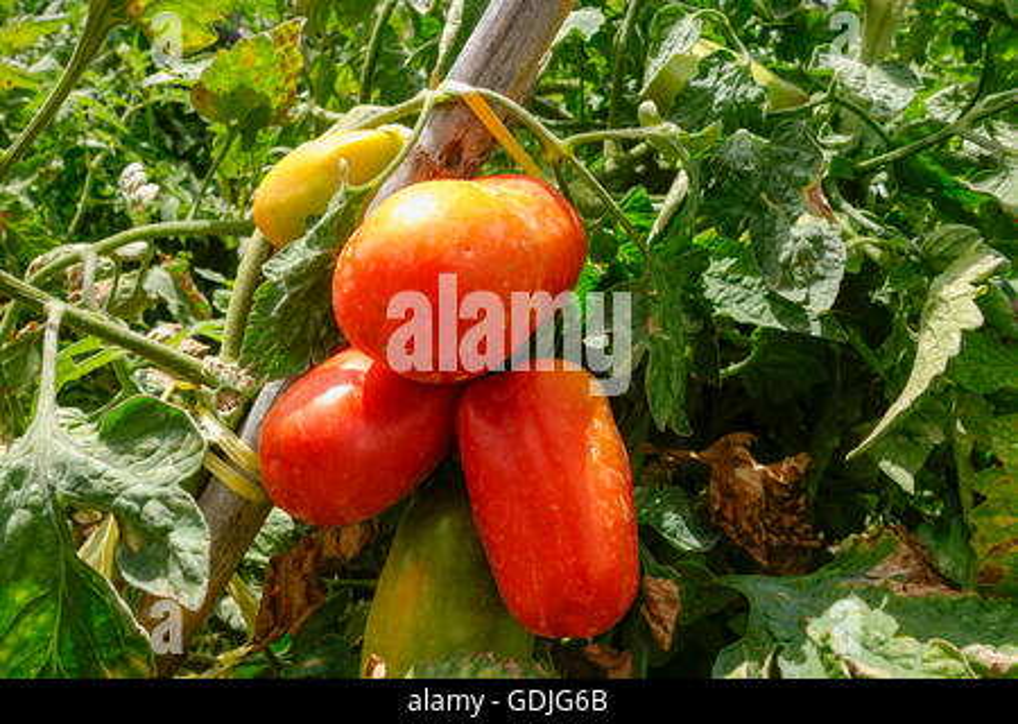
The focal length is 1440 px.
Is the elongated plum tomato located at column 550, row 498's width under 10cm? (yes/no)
Yes
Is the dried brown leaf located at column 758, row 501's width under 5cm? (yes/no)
Yes
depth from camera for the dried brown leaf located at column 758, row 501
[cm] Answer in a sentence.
The camera is separated from the dried brown leaf located at column 758, row 501 by 47.9cm.
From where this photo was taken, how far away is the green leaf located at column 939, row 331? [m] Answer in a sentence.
The camera sees the green leaf located at column 939, row 331 at a depth of 0.448m.
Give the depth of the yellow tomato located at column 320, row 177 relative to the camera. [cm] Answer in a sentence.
The z-distance from the camera to the yellow tomato located at column 320, row 177 is 47.6cm.
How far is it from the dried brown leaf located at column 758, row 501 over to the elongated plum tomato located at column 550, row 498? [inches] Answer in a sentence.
distance from the dried brown leaf located at column 758, row 501 to the elongated plum tomato located at column 550, row 498 is roughly 3.6in
